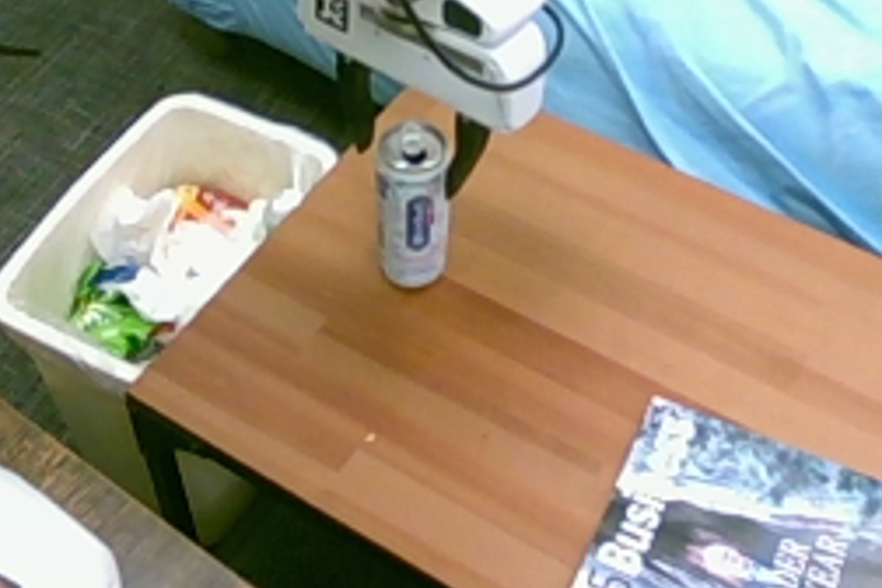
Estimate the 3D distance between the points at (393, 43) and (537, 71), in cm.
11.0
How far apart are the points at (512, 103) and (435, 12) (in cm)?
8.2
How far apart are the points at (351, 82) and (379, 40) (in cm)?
6.7
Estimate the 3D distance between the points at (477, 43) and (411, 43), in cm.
7.2
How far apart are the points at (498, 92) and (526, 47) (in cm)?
3.8
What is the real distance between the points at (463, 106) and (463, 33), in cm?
7.7
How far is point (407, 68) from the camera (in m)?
0.993
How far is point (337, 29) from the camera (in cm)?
102.2
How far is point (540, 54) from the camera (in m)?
0.942
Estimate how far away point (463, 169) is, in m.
1.026
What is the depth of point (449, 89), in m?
0.976
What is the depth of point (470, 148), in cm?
101.1
